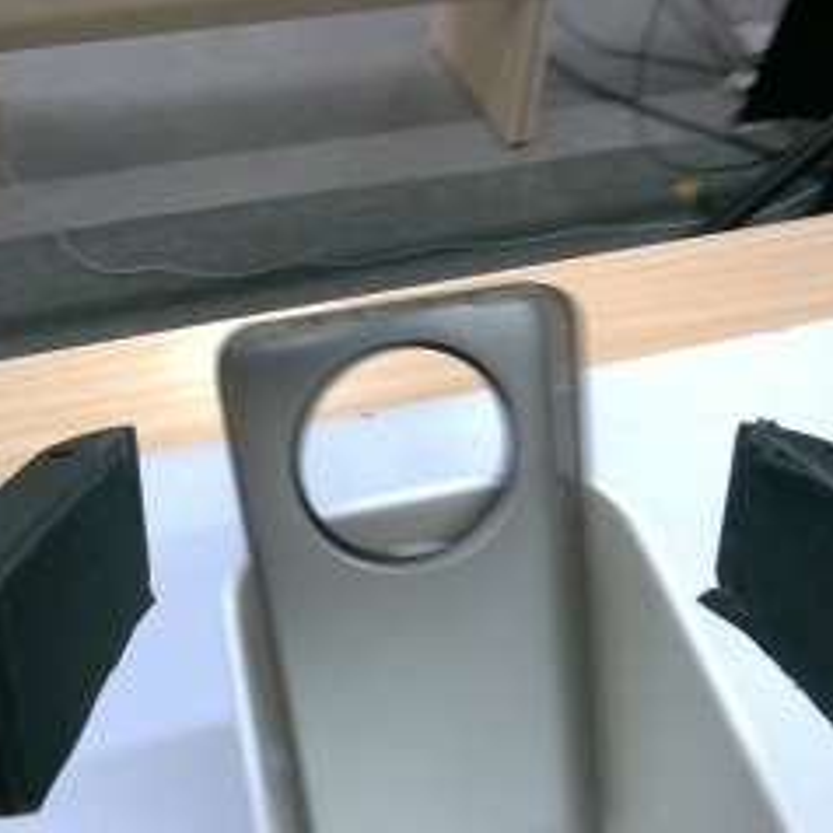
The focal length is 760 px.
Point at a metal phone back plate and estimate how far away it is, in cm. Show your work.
Position in the image: (428, 645)
Edges: (258, 573), (580, 558)
Size in pixels = √((580 − 258)² + (573 − 558)²) = 322 px
Real size ≈ 7.8 cm
Distance = focal length × real size ÷ size in pixels = 760 × 7.8 ÷ 322 = 18.4 cm
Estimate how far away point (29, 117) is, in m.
1.83
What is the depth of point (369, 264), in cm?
144.1
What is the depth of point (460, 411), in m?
0.33
